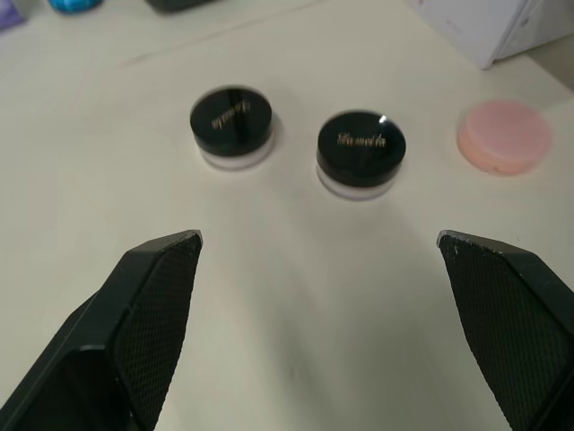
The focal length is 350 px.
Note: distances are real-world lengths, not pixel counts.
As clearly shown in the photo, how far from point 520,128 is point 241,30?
0.23 m

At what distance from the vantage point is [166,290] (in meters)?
0.07

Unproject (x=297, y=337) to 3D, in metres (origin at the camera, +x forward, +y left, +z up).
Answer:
(0.168, -0.006, -0.059)

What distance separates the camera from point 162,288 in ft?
0.24

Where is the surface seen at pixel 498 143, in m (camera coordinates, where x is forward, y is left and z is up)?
(0.220, -0.134, 0.043)

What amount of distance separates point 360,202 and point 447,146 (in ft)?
0.24

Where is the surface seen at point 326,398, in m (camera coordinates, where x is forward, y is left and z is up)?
(0.152, -0.018, -0.081)

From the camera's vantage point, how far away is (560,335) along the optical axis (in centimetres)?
5.7

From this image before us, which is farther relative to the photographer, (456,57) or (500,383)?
(456,57)

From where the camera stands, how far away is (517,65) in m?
0.26

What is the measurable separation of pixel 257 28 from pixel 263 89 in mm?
79

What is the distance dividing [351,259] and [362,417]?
7.4 centimetres

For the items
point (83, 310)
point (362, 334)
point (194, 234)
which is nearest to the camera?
point (83, 310)

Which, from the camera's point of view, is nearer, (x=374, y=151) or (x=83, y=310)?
(x=83, y=310)

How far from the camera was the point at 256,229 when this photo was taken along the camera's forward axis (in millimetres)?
199

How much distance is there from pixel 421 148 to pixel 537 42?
5.71 inches

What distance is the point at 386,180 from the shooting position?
0.21 meters

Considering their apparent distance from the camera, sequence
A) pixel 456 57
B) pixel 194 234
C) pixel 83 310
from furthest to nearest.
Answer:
pixel 456 57
pixel 194 234
pixel 83 310

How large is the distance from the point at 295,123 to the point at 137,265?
0.623 ft

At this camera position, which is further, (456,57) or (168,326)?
(456,57)

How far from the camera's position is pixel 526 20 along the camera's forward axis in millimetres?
244

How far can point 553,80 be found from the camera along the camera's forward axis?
0.829 ft

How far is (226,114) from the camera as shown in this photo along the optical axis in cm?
22.1
